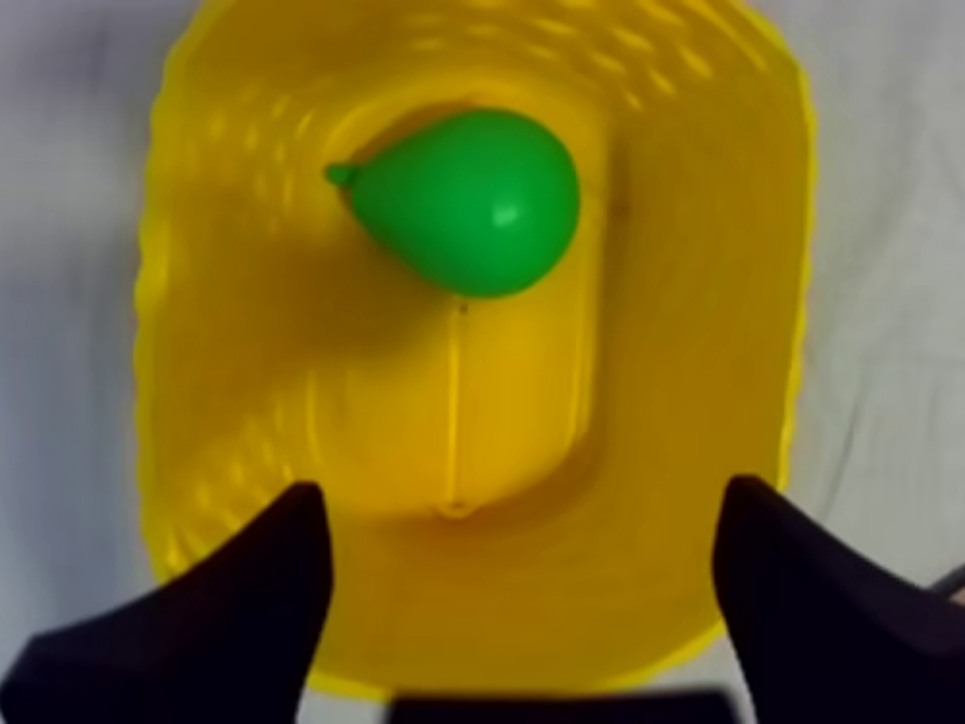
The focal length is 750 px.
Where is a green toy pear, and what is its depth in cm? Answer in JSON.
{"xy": [474, 199], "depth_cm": 22.8}
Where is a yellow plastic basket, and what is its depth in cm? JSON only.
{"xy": [234, 328], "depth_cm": 23.5}
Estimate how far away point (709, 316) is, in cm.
24.3
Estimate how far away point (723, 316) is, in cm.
23.7
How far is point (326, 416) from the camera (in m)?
0.30
